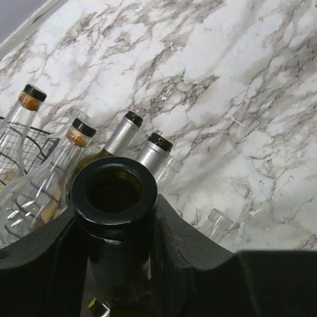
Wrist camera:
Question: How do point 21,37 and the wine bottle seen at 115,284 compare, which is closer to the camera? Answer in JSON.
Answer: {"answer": "wine bottle seen at 115,284"}

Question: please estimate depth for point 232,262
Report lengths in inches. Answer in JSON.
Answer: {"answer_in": 1.6}

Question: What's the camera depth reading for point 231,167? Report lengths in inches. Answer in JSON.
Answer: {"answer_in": 17.1}

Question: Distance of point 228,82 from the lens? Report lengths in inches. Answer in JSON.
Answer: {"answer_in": 18.0}

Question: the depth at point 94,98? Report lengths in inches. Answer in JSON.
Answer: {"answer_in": 20.7}

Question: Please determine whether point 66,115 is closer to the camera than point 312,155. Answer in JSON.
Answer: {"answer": false}

